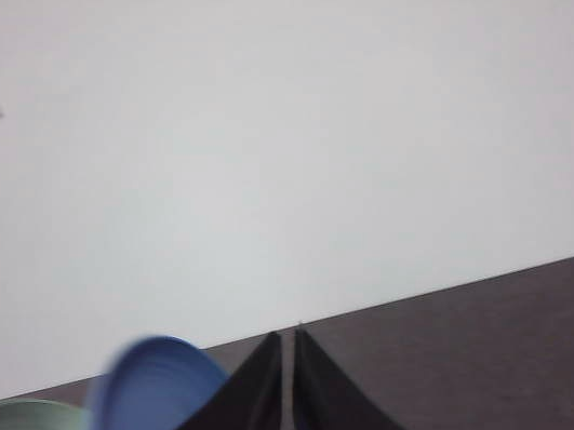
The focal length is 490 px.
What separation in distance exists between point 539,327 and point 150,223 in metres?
0.570

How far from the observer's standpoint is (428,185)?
717mm

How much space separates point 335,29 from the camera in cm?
69.0

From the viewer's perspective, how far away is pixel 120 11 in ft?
2.374

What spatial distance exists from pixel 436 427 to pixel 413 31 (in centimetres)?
50.3

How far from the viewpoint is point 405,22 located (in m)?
0.675

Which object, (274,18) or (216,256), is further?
(216,256)

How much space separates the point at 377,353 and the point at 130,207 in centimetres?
44.7

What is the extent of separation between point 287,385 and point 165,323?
299mm

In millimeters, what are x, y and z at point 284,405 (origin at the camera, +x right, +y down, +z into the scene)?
(-3, 222, 560)

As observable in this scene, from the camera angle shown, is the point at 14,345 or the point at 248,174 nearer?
the point at 248,174

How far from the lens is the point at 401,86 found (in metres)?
0.694

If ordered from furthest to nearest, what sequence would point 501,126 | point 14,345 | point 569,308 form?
point 14,345, point 501,126, point 569,308

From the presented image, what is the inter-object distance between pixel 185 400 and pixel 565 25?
25.54 inches

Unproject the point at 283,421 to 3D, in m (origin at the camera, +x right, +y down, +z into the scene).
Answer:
(-0.004, 0.227, 0.528)

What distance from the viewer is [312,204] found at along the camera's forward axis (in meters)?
0.748

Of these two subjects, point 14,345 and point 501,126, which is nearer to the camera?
point 501,126

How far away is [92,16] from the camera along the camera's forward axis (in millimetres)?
730

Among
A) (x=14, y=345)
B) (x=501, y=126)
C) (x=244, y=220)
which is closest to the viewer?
(x=501, y=126)

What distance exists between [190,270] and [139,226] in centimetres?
10.9

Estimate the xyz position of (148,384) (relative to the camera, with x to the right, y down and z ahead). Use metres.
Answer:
(-0.107, 0.131, 0.375)

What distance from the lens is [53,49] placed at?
2.450 ft

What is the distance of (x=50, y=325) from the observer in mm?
856
